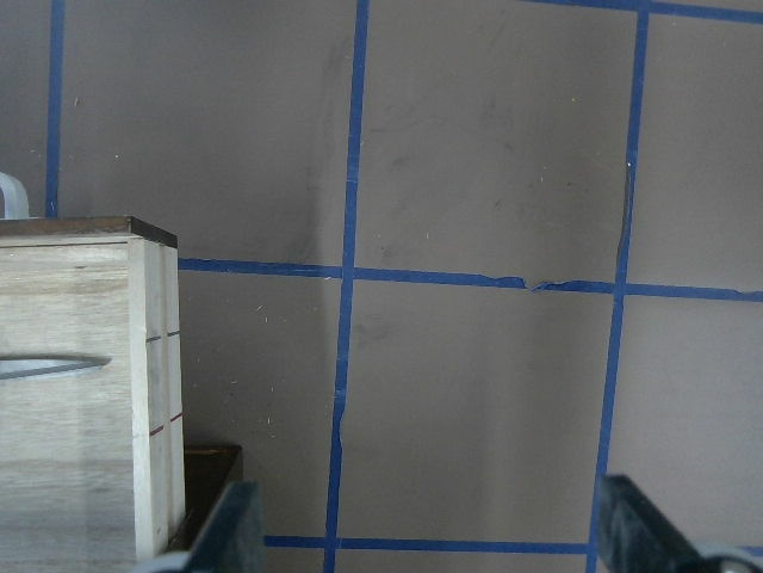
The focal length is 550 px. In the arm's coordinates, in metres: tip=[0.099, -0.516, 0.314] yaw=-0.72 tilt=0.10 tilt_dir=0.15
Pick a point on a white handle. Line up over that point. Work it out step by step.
White handle: at (14, 193)
Where the gripper would land: (377, 347)
Gap right in the image ≈ -0.212 m
Gap up in the image ≈ 0.114 m
Image right, in the arm's axes = (cos(yaw), sin(yaw)) = (cos(-0.72), sin(-0.72)) = (0.752, -0.659)
Image up, in the arm's axes = (-sin(yaw), cos(yaw)) = (0.659, 0.752)
Move = gap right × image right + gap up × image up = -0.212 × (0.752, -0.659) + 0.114 × (0.659, 0.752) = (-0.084, 0.225) m
Target = tip + move = (0.099, -0.516) + (-0.084, 0.225) = (0.015, -0.291) m
Distance to move = √((-0.084)² + 0.225²) = 0.240 m
Already lined up (within 0.02 m)? 0.240 ≥ 0.02, so no
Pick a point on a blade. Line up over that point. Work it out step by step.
Blade: at (17, 367)
Where the gripper would land: (377, 347)
Gap right in the image ≈ -0.229 m
Gap up in the image ≈ 0.011 m (as if seen from straight overhead; perspective puts the point's pixel below the landing spot)
Image right, in the arm's axes = (cos(yaw), sin(yaw)) = (cos(-0.72), sin(-0.72)) = (0.752, -0.659)
Image up, in the arm's axes = (-sin(yaw), cos(yaw)) = (0.659, 0.752)
Move = gap right × image right + gap up × image up = -0.229 × (0.752, -0.659) + 0.011 × (0.659, 0.752) = (-0.165, 0.159) m
Target = tip + move = (0.099, -0.516) + (-0.165, 0.159) = (-0.066, -0.357) m
Distance to move = √((-0.165)² + 0.159²) = 0.229 m
Already lined up (within 0.02 m)? 0.229 ≥ 0.02, so no
